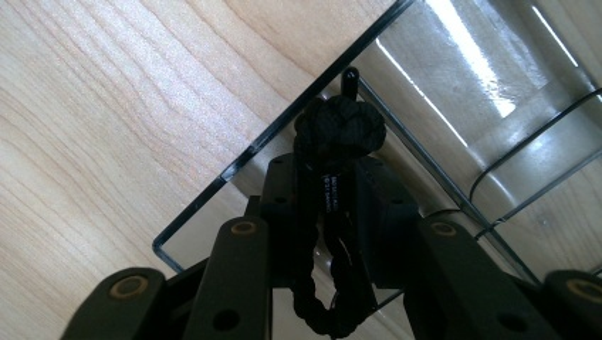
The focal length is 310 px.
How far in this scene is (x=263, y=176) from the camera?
0.11m

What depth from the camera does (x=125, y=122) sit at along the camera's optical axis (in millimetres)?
111

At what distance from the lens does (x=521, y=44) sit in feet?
0.31

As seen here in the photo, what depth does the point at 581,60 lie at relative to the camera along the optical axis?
9.5 centimetres

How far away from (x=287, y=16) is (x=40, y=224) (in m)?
0.13

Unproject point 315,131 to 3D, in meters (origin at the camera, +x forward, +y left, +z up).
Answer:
(0.063, -0.003, 0.008)

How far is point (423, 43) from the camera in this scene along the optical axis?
9.7 cm

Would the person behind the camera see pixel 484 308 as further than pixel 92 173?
No

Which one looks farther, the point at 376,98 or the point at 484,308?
the point at 376,98

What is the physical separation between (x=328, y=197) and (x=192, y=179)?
57 millimetres

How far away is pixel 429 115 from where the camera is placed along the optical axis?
0.337 ft

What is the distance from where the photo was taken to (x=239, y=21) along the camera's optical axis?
0.10 metres

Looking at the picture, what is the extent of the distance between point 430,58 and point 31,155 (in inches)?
5.85

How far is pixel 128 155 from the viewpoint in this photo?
11.4 centimetres

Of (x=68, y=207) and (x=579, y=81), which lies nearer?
(x=579, y=81)

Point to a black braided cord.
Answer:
(338, 135)

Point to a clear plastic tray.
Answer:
(215, 186)

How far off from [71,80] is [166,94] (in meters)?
0.04

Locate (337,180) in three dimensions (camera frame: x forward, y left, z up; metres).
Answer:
(0.083, -0.010, -0.003)
